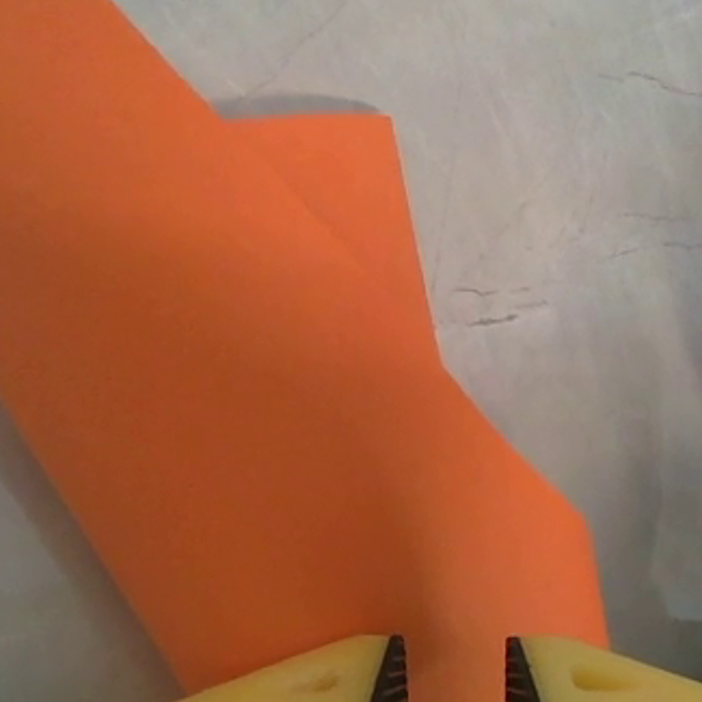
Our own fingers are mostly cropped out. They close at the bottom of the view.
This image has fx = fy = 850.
Operator: To have my jaws aim straight at the partly orange paper sheet at pixel [189, 314], which way in my camera view: up or down?
Robot: Up
Operator: How far does the arm still need to advance before the fingertips are even with the partly orange paper sheet at pixel [189, 314] in millimeters? Roughly is fine.
Robot: 8 millimeters
Operator: Looking down from my wrist, is the partly orange paper sheet at pixel [189, 314] off to my left? (yes/no)
Robot: Yes
